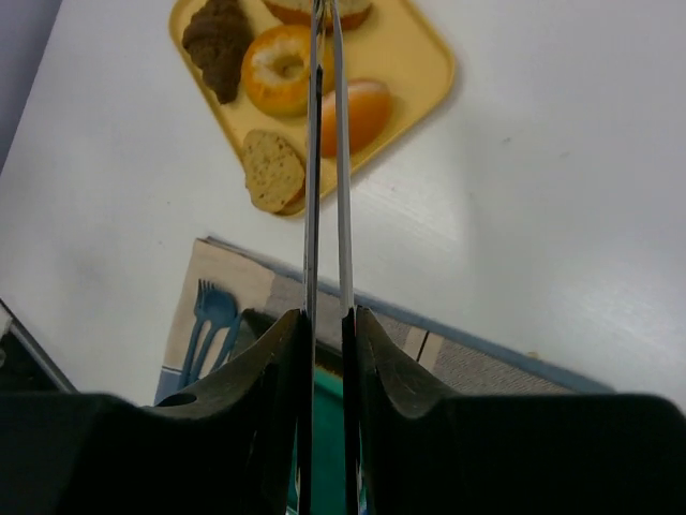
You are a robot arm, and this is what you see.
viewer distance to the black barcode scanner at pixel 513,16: Not visible.
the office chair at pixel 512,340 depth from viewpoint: Not in this picture.
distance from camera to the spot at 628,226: 29.9 cm.
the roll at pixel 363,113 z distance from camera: 34.7 cm.
